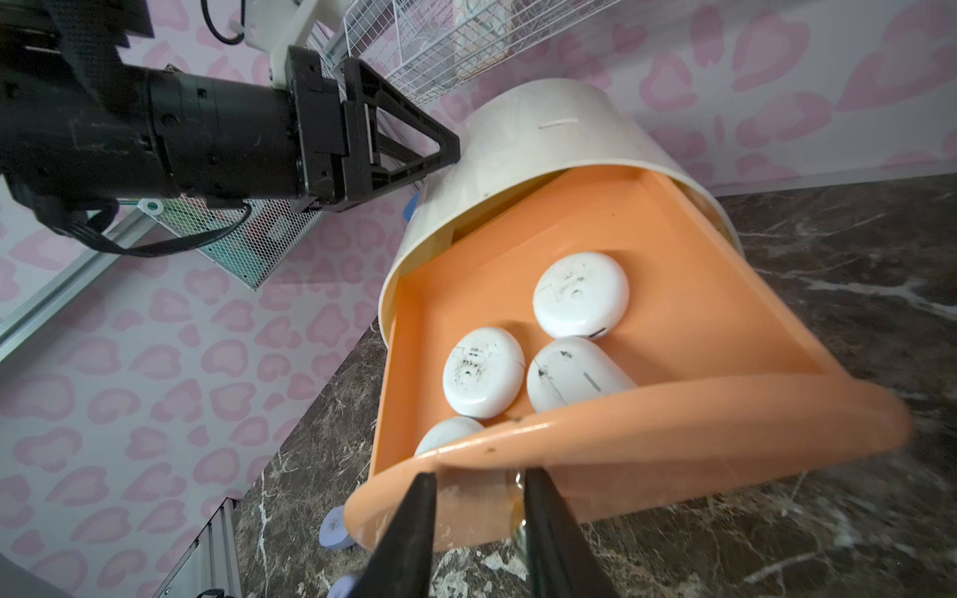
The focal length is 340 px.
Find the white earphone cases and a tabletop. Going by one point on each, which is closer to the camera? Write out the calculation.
White earphone cases: pixel (579, 295), depth ≈ 16.4 cm
Tabletop: pixel (829, 517), depth ≈ 20.9 cm
Depths: 16.4 < 20.9
Closer: white earphone cases
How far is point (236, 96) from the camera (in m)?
0.163
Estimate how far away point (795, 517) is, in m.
0.217
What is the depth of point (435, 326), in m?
0.247
